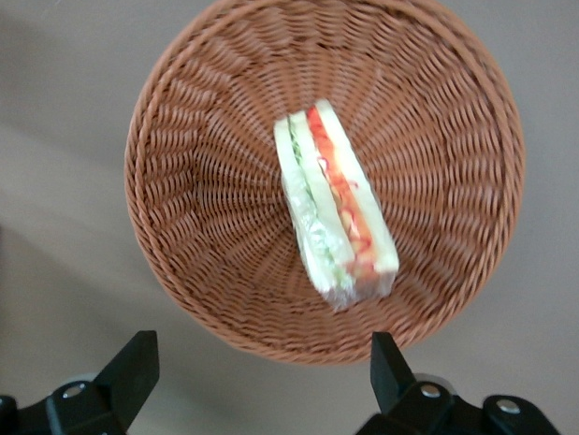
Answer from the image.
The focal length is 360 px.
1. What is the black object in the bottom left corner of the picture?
A gripper finger
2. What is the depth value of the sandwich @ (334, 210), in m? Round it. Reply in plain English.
The camera sees the sandwich @ (334, 210) at a depth of 0.22 meters.
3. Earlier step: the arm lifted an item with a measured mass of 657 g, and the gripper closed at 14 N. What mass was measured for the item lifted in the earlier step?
657 g
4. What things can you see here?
A round woven basket, a wrapped sandwich, a pale grey surface and two black gripper fingers.
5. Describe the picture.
Seen from above, a wrapped sandwich with white bread and red and green filling lies in a round brown wicker basket on a pale grey surface, with black gripper fingers at the bottom edge.
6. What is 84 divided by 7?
12
